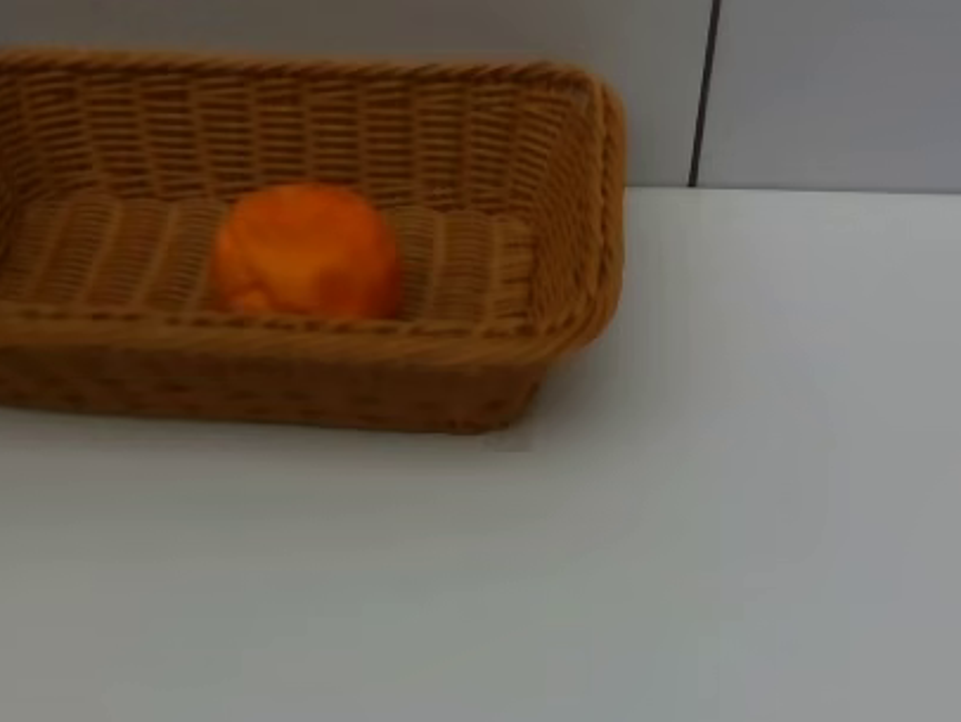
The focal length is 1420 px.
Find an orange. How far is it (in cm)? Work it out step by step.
Location: (304, 247)
Edge pixels: (217, 245), (399, 253)
Apparent size = √((399 - 217)² + (253 - 245)²) = 182 px
Physical size ≈ 7.0 cm
Distance from the camera = focal length · physical size / apparent size = 1420 · 7.0 / 182 = 54.6 cm
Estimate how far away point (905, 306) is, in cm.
61.4
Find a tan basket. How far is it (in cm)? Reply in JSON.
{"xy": [24, 245], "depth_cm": 63.6}
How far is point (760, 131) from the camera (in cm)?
64.8
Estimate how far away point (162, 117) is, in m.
0.64
